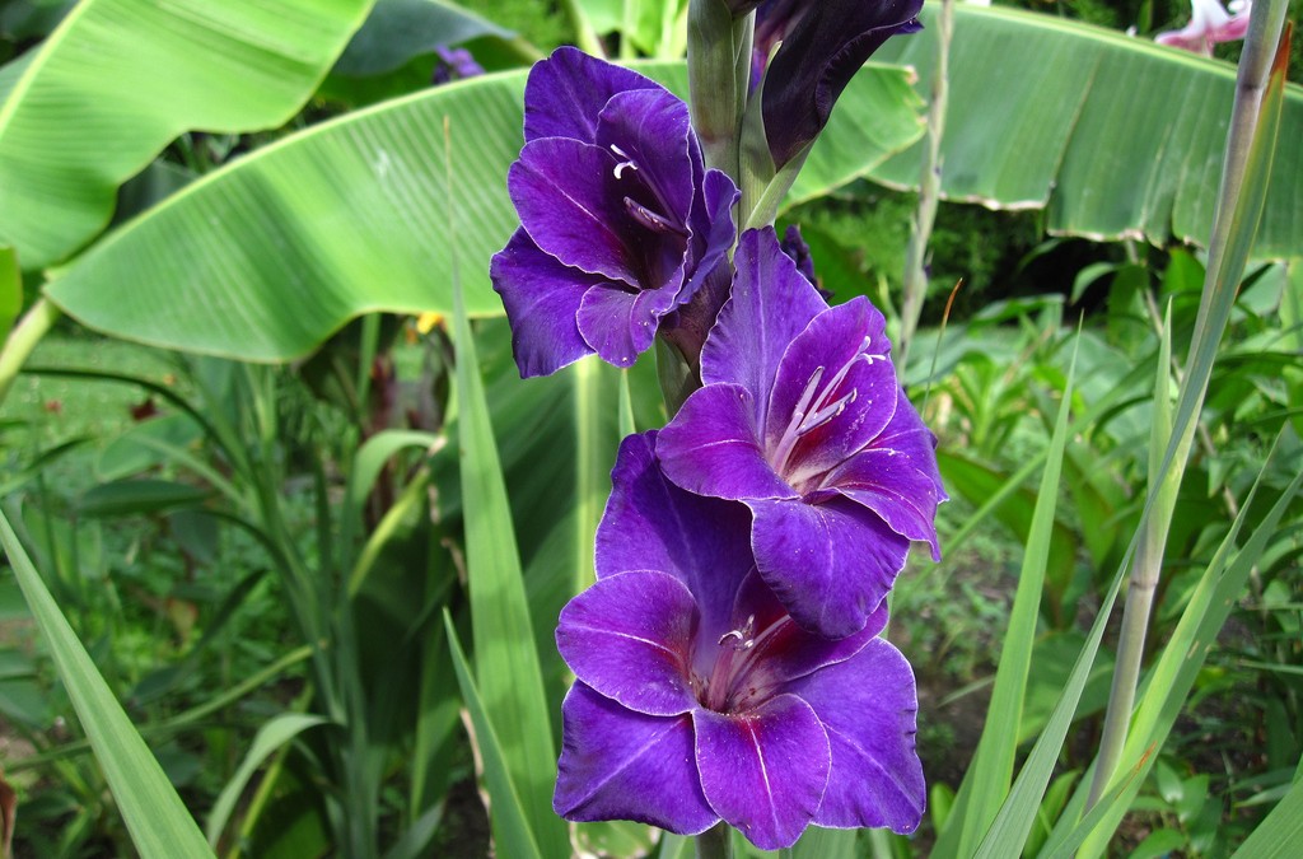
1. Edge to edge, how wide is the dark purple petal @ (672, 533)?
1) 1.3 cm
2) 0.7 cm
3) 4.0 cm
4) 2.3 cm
3
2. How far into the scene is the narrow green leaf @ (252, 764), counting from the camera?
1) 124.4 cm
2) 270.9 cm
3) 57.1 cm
3
